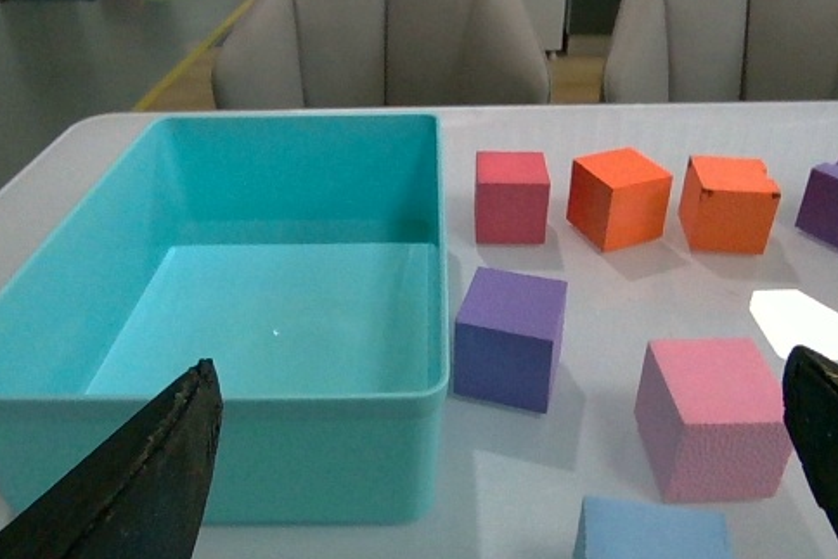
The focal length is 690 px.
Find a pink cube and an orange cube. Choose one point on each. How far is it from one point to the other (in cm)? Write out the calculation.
Pink cube: at (715, 440), depth ≈ 33.7 cm
Orange cube: at (729, 194), depth ≈ 53.6 cm
Offset in the image plane ≈ 15.7 cm
Depth offset = 53.6 − 33.7 = 19.9 cm
Straight-line distance = √(offset in the image plane² + depth offset²) = √(15.7² + 19.9²) = 25.3 cm
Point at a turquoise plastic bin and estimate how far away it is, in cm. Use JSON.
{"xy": [269, 246], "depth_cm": 58.0}
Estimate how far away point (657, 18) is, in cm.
97.3
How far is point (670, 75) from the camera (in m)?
1.004
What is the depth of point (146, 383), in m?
0.444
